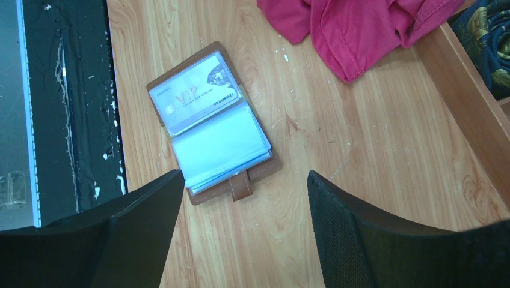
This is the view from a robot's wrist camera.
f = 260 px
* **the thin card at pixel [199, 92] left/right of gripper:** left
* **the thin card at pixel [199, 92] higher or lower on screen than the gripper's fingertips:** higher
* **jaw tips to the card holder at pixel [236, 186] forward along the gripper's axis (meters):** 0.055
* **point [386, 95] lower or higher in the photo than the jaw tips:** higher
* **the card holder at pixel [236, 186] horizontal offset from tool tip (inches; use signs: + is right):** -0.4
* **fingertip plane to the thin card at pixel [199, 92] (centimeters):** 14.7
